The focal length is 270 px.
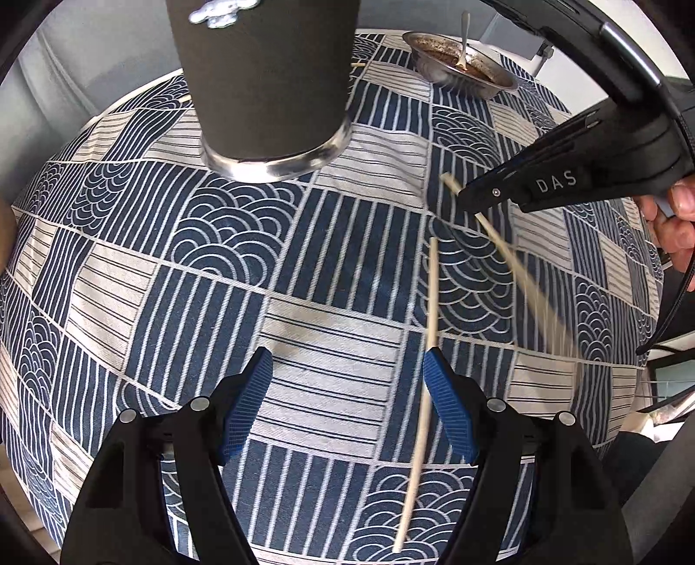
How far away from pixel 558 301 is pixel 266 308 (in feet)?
0.766

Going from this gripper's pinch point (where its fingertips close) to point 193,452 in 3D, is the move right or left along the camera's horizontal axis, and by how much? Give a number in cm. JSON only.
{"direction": "left", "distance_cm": 4.3}

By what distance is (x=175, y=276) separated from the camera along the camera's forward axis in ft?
0.492

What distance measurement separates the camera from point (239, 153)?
0.504 ft

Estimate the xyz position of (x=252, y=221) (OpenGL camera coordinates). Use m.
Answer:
(-0.062, 0.043, -0.170)

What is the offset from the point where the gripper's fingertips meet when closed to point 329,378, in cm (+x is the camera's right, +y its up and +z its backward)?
(-0.9, -1.8, -1.3)

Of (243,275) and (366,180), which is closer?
(243,275)

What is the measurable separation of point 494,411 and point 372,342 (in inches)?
3.42

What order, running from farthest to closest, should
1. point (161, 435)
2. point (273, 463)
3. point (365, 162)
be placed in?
1. point (365, 162)
2. point (273, 463)
3. point (161, 435)

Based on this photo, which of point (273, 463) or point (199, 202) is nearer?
point (273, 463)

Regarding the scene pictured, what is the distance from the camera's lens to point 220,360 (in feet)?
0.453

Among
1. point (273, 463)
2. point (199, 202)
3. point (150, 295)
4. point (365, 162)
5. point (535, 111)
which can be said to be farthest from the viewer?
point (535, 111)

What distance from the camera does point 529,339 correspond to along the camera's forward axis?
0.537 feet

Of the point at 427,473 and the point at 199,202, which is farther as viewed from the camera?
the point at 199,202

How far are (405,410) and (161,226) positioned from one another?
0.208 meters

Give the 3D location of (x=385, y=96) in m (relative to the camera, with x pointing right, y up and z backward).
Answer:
(0.043, 0.196, -0.226)

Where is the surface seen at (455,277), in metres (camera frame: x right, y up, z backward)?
(0.076, 0.004, -0.171)

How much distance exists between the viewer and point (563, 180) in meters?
0.099

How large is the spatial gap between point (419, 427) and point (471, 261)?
0.118 metres

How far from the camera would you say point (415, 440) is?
0.136m

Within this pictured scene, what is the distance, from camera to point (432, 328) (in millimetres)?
158

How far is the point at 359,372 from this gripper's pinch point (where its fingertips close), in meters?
0.024

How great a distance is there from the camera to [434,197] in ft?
0.629

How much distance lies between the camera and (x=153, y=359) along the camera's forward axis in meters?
0.131

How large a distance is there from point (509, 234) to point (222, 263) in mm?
219

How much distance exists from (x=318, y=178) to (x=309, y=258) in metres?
0.066

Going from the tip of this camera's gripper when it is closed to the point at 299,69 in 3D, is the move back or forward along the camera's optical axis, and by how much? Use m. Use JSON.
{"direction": "back", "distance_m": 0.024}
